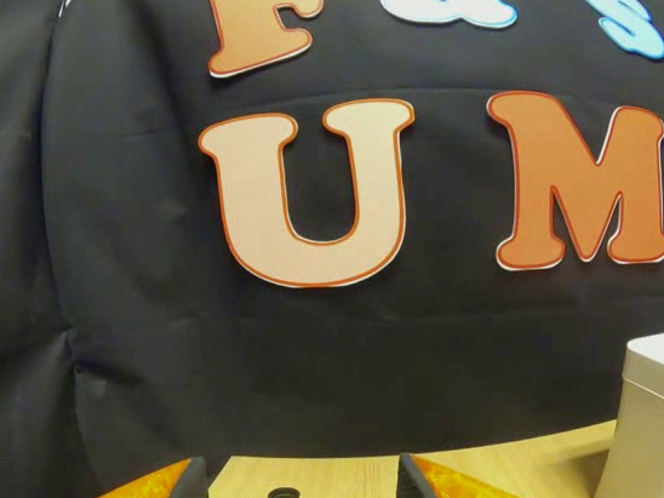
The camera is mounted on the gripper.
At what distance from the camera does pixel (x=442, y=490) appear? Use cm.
9.9 cm
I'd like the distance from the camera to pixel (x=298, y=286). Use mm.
599 mm
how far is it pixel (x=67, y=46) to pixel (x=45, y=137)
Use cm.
22.3 cm
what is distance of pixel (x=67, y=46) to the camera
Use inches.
19.4 in
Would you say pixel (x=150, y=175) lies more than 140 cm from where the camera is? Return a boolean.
False
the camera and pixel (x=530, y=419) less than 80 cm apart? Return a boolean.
True
